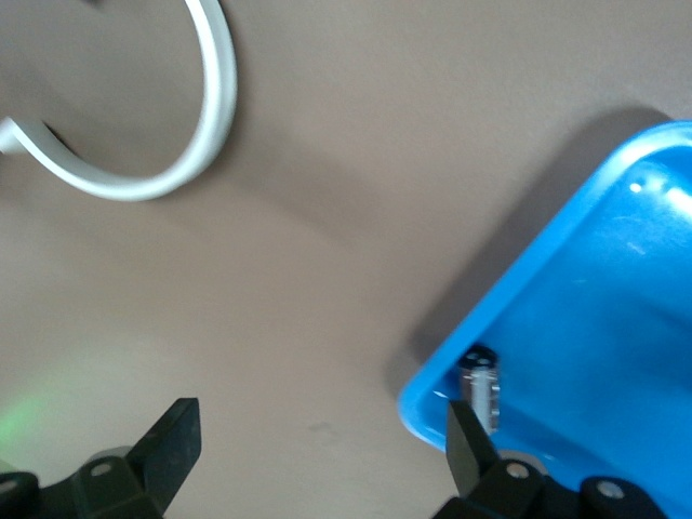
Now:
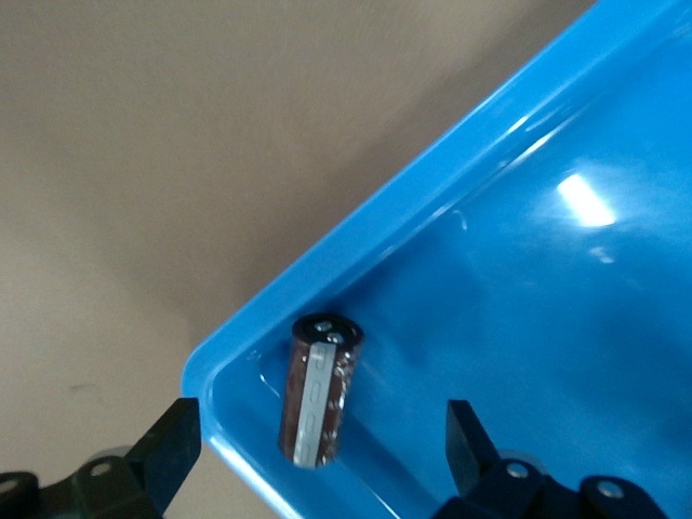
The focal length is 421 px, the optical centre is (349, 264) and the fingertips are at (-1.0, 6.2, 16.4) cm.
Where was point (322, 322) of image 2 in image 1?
[472, 354]
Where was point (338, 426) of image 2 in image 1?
[499, 408]
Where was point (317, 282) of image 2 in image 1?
[471, 339]
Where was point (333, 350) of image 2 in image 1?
[484, 369]
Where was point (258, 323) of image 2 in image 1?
[437, 368]
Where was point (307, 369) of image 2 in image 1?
[472, 383]
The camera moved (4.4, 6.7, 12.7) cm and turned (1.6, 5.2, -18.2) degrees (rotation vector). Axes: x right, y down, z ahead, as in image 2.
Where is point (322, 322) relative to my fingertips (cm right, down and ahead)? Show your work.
Same point in image 1: (472, 354)
Lens distortion: small
Without the rotation = (472, 354) rotated by (-1.6, -5.2, 18.2) degrees = (397, 392)
Disparity in x = 397 − 322 = 75 px
Pixels from centre = 397 − 349 = 48 px
Depth = (focal length × move right − pixels from centre × move ahead) ÷ disparity = (421 × 4.4 − 48 × 12.7) ÷ 75 = (1852.4 − 609.6) ÷ 75 = 1242.8 ÷ 75 = 16.6 cm
Right of the camera = (x − centre x) × depth ÷ focal length = (322 − 349) × 16.6 ÷ 421 = -1.1 cm
Down from the camera = (y − centre y) × depth ÷ focal length = (322 − 264) × 16.6 ÷ 421 = 2.3 cm
From the fingertips = (right, down, depth) − fingertips = (-1.1, 2.3, 16.6) − (-1.0, 6.2, 16.4) = (-0.1, -3.9, 0.2) cm
Is that point where the fingertips would close? no
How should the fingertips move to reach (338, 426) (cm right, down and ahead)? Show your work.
Same point in image 1: (499, 408)
Lens distortion: small
Without the rotation = (499, 408) rotated by (-1.6, -5.2, 18.2) degrees = (406, 451)
Disparity in x = 406 − 338 = 68 px
Pixels from centre = 406 − 349 = 57 px
Depth = (focal length × move right − pixels from centre × move ahead) ÷ disparity = (421 × 4.4 − 57 × 12.7) ÷ 68 = (1852.4 − 723.9) ÷ 68 = 1128.5 ÷ 68 = 16.6 cm
Right of the camera = (x − centre x) × depth ÷ focal length = (338 − 349) × 16.6 ÷ 421 = -0.4 cm
Down from the camera = (y − centre y) × depth ÷ focal length = (426 − 264) × 16.6 ÷ 421 = 6.4 cm
From the fingertips = (right, down, depth) − fingertips = (-0.4, 6.4, 16.6) − (-1.0, 6.2, 16.4) = (0.6, 0.2, 0.2) cm
Is that point where the fingertips would close? yes
